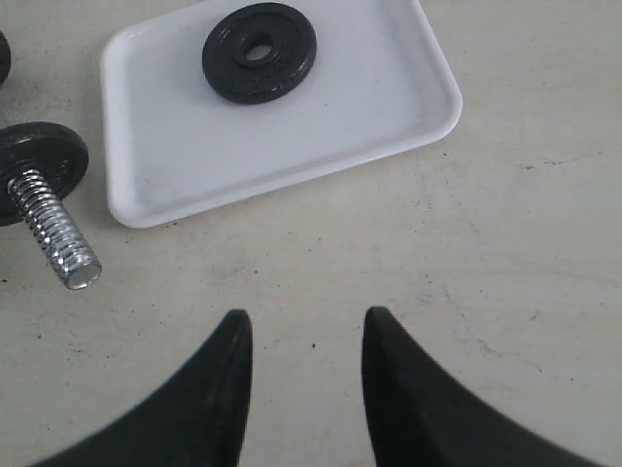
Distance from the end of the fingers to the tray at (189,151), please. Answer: 274mm
